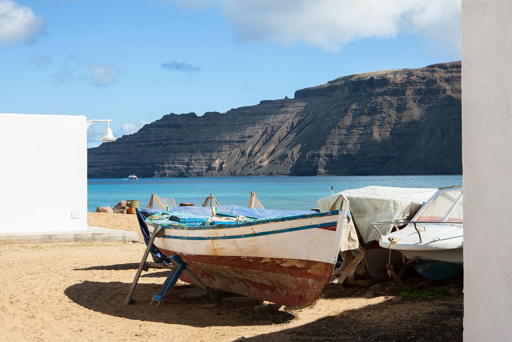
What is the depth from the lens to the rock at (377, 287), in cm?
905.5
